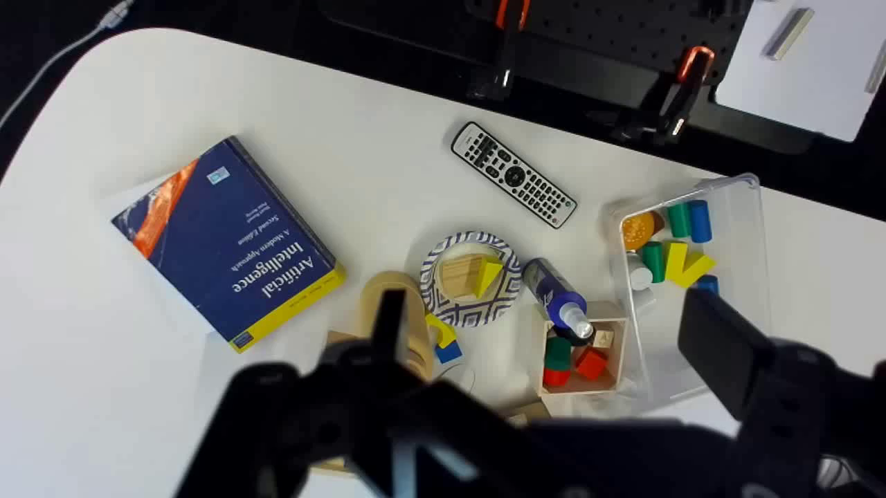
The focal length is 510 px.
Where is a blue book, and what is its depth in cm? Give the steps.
Pixel: (225, 243)
Endpoints: (171, 177), (288, 319)
Apparent span = sqrt((288 - 171)^2 + (319 - 177)^2) = 184 px
Real span ≈ 24.1 cm
Depth = focal length * real span / apparent span = 510 * 24.1 / 184 = 66.8 cm
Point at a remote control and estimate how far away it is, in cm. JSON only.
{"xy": [514, 175], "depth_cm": 72.1}
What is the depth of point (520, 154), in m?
0.732
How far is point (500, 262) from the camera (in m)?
0.751
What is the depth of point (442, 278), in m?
0.770
